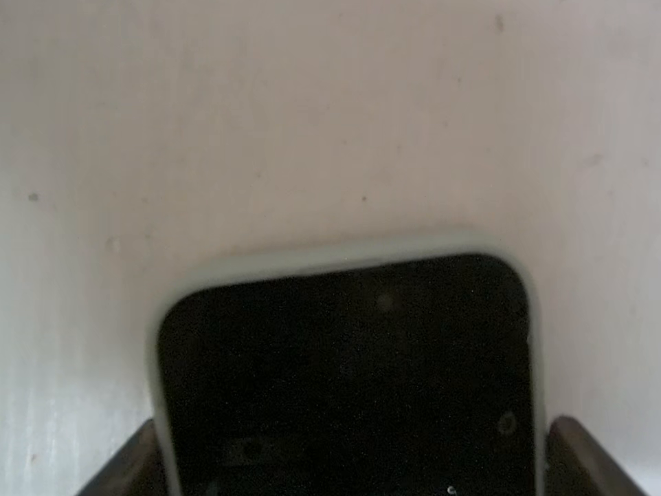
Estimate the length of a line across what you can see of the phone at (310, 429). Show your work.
Actual size ≈ 7.4 cm
Edges: (159, 441), (543, 411)
Size in the image = √((543 − 159)² + (441 − 411)²) = 385 px
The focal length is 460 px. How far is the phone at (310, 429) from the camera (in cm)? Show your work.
Distance = focal length × actual size ÷ size in the image = 460 × 7.4 ÷ 385 = 8.8 cm
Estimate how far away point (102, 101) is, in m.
0.087
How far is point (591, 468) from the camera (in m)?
0.078
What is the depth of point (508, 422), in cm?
8.9
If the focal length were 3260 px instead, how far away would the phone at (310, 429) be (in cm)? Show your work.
Distance = focal length × actual size ÷ size in the image = 3260 × 7.4 ÷ 385 = 62.7 cm
